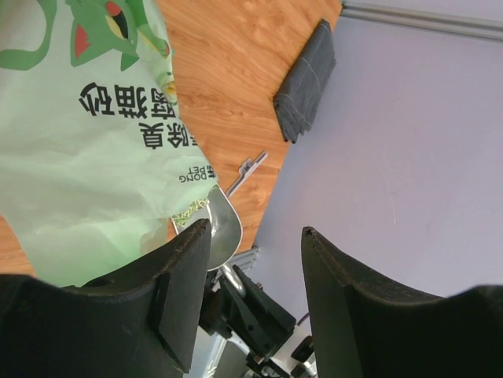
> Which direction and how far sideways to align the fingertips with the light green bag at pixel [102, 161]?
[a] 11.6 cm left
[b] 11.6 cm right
[a] 11.6 cm left
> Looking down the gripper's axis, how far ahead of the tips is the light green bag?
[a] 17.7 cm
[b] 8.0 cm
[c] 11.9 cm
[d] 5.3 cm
[b] 8.0 cm
